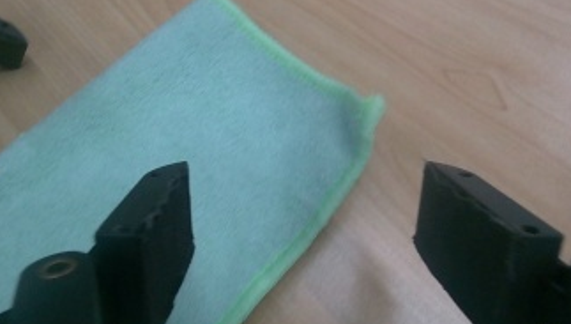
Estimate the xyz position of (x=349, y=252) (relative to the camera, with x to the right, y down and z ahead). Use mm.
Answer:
(24, 34, 144)

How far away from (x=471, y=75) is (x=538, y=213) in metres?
0.068

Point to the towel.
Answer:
(190, 156)

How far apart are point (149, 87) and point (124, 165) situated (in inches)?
1.54

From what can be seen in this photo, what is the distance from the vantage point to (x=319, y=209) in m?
0.151

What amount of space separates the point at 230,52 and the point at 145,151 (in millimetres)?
63

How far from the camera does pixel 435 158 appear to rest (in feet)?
0.527

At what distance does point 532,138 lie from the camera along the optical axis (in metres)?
0.164

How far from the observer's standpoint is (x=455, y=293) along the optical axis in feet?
0.283

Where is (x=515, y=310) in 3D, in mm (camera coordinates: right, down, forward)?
(43, 28, 72)

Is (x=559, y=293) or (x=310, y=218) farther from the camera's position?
(x=310, y=218)

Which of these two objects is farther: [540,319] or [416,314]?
[416,314]

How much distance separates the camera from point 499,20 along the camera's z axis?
0.638 ft

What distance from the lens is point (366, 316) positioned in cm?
13.4

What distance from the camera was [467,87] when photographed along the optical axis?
0.177 metres

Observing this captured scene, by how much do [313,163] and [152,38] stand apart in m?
0.102

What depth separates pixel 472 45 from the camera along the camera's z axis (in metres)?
0.188
